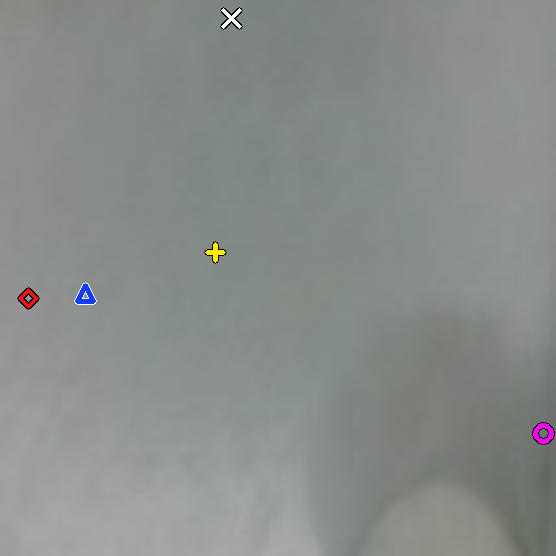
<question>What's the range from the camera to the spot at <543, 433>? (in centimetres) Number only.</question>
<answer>14.0</answer>
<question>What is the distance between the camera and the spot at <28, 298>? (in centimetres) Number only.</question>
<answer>12.8</answer>
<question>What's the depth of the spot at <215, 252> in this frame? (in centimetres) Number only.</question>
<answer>13.0</answer>
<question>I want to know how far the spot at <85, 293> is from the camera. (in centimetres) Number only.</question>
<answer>12.9</answer>
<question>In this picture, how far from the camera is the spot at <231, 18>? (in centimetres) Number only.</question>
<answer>12.4</answer>
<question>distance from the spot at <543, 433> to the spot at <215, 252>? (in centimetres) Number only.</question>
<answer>5.7</answer>
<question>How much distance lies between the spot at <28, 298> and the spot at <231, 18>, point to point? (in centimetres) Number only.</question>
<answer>4.1</answer>
